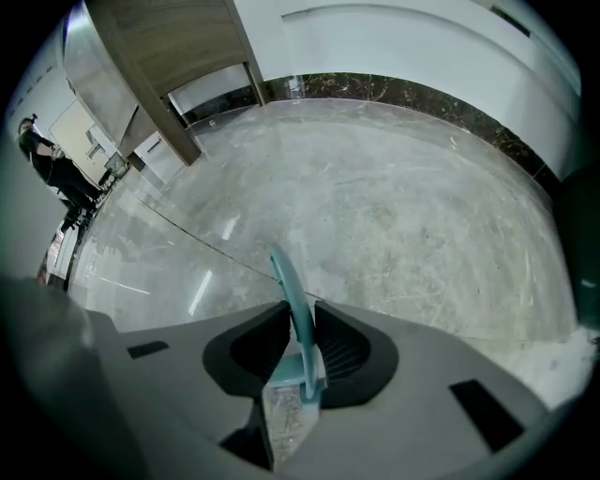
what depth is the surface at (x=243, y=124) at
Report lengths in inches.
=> 15.3in
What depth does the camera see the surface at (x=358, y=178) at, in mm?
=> 188mm
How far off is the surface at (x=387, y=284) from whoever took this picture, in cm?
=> 12.1cm
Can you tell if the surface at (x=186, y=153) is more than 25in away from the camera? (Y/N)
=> N
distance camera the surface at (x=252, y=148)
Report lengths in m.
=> 0.279m
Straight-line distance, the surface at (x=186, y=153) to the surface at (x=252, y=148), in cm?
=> 20.8cm
